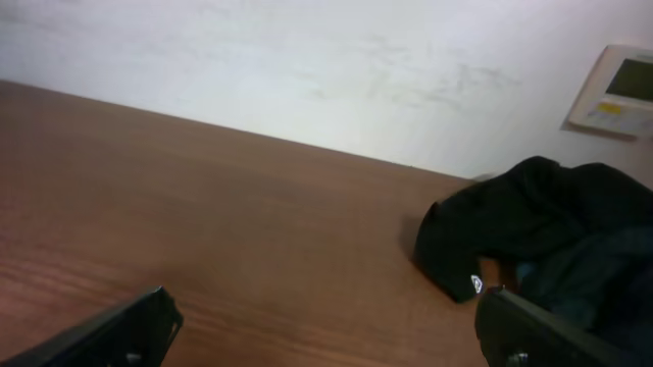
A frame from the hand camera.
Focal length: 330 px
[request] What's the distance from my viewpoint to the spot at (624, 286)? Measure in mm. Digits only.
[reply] 287
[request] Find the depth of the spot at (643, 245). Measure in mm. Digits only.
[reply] 309
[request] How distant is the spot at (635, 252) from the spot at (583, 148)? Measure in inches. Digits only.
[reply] 12.9
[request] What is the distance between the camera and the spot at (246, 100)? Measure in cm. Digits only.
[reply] 60.4
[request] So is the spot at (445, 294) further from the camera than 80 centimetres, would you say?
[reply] no
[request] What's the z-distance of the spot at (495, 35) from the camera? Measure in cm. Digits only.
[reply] 50.4
